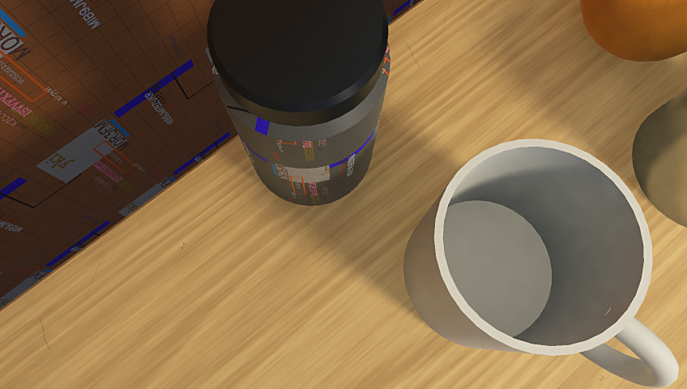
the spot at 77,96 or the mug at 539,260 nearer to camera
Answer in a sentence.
Between the spot at 77,96 and the mug at 539,260, the one closer to the camera is the mug at 539,260.
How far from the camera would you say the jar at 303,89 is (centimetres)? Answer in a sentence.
The depth at the jar at 303,89 is 15.9 cm.
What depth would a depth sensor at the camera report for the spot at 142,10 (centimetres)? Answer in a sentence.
The z-distance from the camera to the spot at 142,10 is 38.9 cm.
